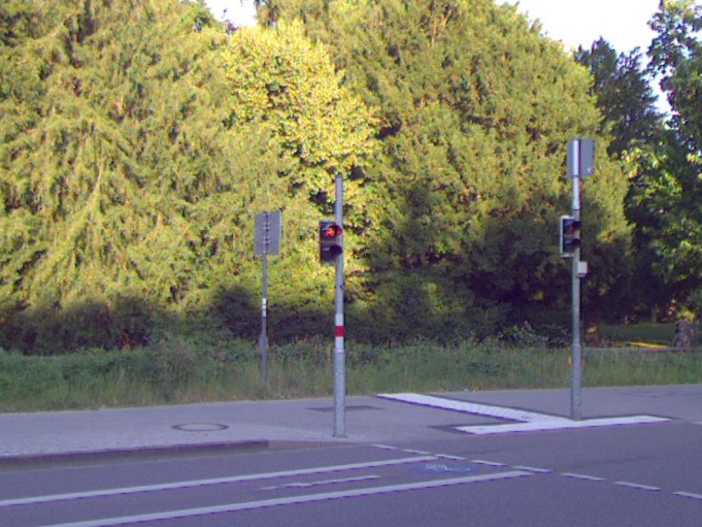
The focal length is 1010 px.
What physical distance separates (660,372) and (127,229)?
1840 centimetres

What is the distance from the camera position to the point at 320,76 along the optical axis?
3965cm

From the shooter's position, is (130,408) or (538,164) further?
(538,164)

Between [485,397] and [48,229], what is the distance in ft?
71.1

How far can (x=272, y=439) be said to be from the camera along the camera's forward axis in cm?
1271

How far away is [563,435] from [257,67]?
95.0 ft

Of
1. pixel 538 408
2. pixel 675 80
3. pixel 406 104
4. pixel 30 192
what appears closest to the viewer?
pixel 538 408

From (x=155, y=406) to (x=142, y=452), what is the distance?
3.87 meters

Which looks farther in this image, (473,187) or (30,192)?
(473,187)

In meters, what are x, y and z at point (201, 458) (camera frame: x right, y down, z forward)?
(-1.67, 2.09, 11.22)

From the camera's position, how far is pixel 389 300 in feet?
125

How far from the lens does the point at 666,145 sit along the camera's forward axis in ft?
166

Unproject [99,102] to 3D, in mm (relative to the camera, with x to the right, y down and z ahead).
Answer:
(-8790, -5369, 35008)

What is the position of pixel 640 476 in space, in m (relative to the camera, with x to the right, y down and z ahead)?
(2.67, 1.90, 9.52)

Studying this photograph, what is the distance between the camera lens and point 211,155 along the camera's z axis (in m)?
35.1

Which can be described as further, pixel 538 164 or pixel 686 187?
pixel 686 187

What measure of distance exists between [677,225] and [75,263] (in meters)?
30.3

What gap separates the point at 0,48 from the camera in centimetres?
3423

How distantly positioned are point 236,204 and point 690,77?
24899 mm

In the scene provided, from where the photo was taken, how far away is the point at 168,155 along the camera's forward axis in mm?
33448

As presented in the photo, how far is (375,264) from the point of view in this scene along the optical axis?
38917 millimetres

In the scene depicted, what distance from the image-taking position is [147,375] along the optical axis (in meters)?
17.6

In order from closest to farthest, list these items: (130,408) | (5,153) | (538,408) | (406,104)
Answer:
1. (130,408)
2. (538,408)
3. (5,153)
4. (406,104)
